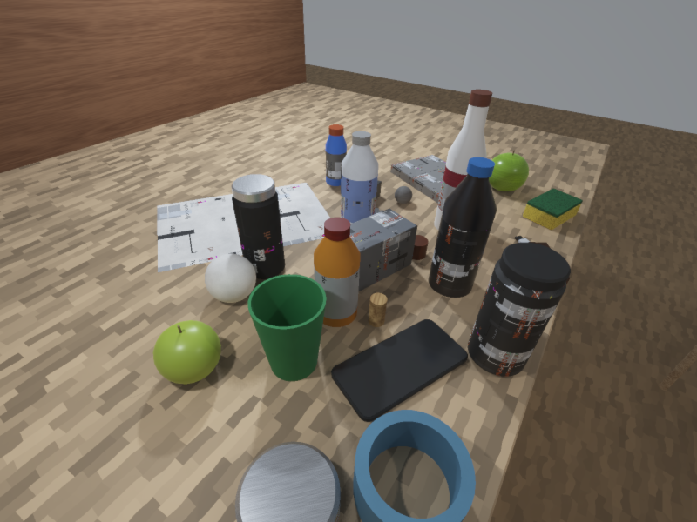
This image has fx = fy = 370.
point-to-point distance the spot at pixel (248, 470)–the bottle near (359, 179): 0.434 meters
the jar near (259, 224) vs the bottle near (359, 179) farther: the bottle
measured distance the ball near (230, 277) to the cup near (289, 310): 0.099 meters
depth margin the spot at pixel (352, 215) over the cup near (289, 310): 0.214 meters
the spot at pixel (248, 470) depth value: 0.314 meters
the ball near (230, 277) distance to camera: 0.474 meters
